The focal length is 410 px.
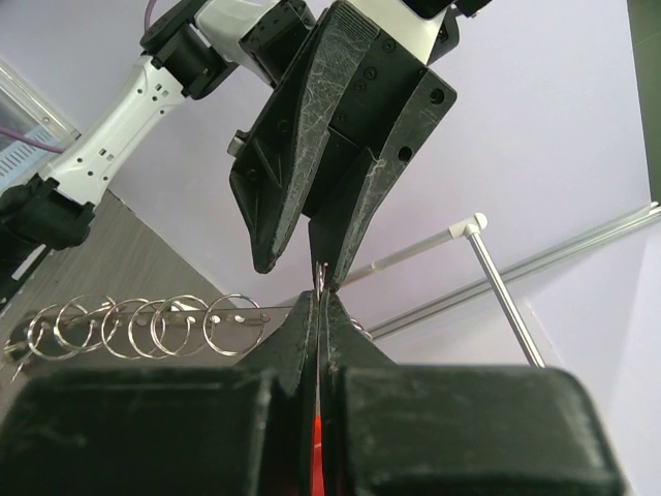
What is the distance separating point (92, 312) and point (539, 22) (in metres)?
0.850

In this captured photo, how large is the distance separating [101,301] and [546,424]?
0.711 m

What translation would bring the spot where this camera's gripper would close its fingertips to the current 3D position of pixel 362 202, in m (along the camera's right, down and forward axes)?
(0.018, -0.040, 0.028)

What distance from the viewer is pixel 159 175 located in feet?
2.668

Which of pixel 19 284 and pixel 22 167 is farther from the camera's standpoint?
pixel 22 167

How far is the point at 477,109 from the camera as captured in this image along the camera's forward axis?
760 millimetres

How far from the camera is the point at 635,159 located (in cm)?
83.7

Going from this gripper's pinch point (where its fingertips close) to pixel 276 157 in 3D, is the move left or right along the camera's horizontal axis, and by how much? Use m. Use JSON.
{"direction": "left", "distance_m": 0.021}

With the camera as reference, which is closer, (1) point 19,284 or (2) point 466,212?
(1) point 19,284

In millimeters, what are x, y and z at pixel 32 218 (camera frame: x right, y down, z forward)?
(-333, -39, 457)

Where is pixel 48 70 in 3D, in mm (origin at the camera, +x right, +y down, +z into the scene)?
(-468, -308, 679)

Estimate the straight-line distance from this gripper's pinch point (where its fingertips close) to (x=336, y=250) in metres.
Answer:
0.030

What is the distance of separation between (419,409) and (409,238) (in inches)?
36.34

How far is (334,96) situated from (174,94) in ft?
1.312

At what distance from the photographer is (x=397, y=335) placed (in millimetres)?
1080

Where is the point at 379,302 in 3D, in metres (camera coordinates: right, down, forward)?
(0.142, 0.128, 1.053)

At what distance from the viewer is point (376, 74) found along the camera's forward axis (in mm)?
183

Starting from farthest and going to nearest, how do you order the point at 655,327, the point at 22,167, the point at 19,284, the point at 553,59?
1. the point at 655,327
2. the point at 553,59
3. the point at 22,167
4. the point at 19,284

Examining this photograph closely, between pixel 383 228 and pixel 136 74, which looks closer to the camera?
pixel 136 74

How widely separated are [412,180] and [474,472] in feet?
2.794

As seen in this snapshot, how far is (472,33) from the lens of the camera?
2.235 ft

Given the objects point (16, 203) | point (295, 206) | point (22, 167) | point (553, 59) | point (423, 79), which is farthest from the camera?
point (553, 59)

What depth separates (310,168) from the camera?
168 mm

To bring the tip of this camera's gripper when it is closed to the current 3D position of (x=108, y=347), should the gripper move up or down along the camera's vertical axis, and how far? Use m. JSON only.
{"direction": "down", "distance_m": 0.114}

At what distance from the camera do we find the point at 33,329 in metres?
0.520

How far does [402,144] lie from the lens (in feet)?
0.623

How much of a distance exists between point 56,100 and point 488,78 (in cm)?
77.0
